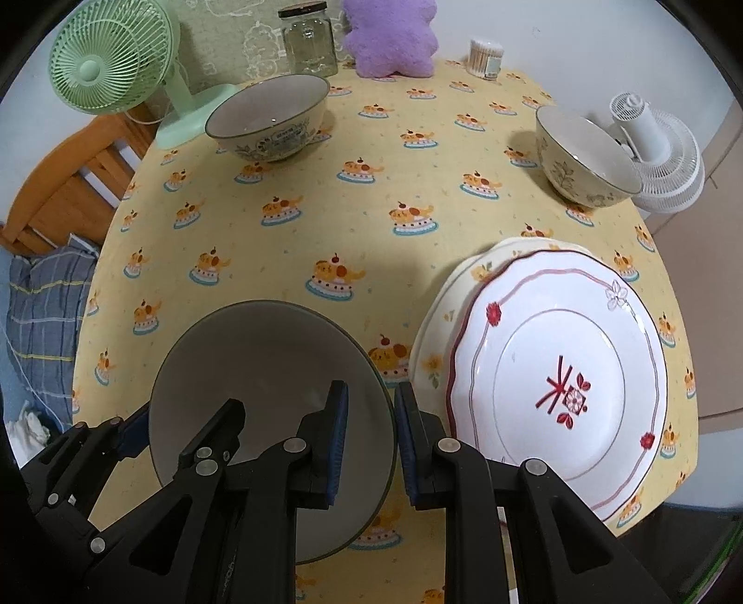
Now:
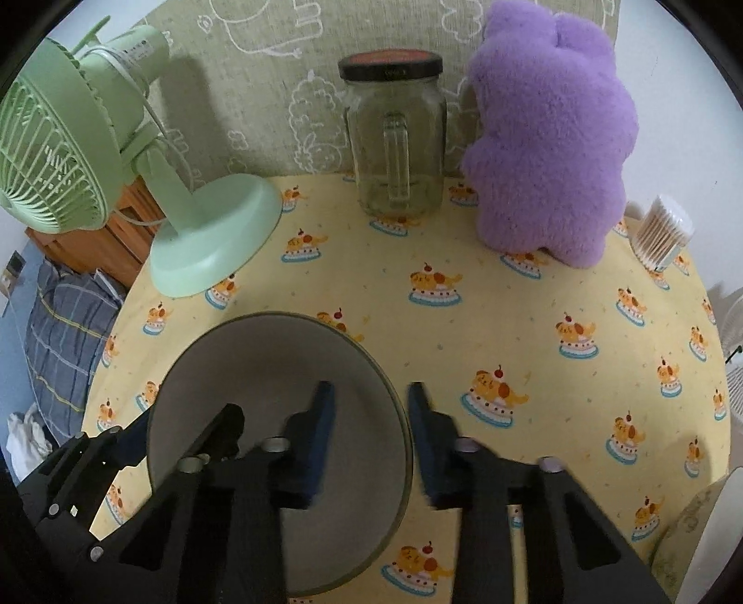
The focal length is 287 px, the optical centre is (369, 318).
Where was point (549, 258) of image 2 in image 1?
[402, 76]
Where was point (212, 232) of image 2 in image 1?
[206, 107]
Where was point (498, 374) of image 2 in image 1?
[376, 106]
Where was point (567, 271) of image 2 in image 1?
[414, 78]
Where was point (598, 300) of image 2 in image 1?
[435, 85]
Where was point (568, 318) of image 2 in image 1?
[414, 90]
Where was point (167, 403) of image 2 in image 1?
moved
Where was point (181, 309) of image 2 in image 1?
[191, 143]
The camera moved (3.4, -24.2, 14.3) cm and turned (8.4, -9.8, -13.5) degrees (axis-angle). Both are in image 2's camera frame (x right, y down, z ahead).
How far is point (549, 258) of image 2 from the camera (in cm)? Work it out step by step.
Match in image 1: (402, 76)
Lens distortion: too large to triangulate
Depth by eye ~ 20.4 cm
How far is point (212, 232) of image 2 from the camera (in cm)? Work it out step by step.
Match in image 1: (206, 107)
Lens distortion: too large to triangulate
Depth by eye ~ 23.9 cm
